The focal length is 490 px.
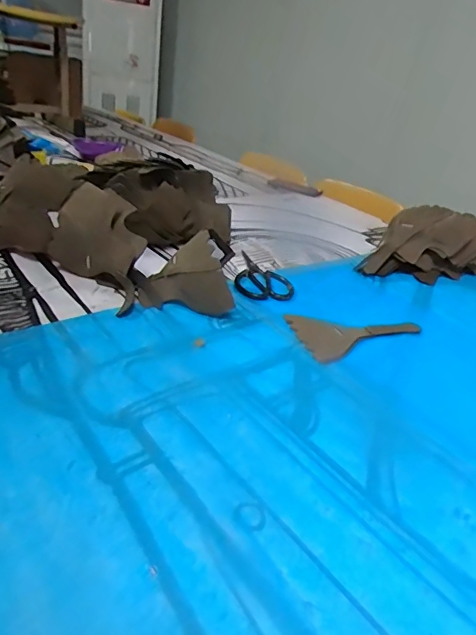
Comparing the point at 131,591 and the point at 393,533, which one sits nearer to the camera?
the point at 131,591

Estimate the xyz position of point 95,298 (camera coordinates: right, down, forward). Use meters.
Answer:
(-0.216, -0.028, 0.739)

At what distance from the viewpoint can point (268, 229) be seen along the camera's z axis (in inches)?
44.92

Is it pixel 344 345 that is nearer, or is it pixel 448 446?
pixel 448 446

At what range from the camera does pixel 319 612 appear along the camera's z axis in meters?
0.361

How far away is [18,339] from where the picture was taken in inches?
23.85

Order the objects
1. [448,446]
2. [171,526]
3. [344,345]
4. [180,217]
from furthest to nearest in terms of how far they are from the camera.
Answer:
[180,217]
[344,345]
[448,446]
[171,526]

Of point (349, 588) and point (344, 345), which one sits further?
point (344, 345)

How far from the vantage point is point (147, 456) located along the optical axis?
46.9 cm

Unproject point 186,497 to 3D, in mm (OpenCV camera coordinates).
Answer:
(-45, 159, 432)

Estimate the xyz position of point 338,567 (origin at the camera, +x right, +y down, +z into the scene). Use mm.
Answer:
(81, 202, 394)

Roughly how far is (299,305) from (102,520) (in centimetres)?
46.4

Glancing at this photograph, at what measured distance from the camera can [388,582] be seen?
0.388m

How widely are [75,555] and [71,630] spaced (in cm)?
5.4

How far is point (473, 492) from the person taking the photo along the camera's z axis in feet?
1.553

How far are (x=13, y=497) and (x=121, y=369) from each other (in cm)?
20.6

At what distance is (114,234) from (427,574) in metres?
0.575

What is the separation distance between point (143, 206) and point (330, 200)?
86.1cm

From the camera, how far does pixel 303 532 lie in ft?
1.367

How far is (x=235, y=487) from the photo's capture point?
445mm

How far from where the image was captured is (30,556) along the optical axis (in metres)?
0.367

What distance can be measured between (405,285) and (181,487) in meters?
0.638

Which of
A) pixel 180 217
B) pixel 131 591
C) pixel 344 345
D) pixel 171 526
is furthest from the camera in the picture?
pixel 180 217
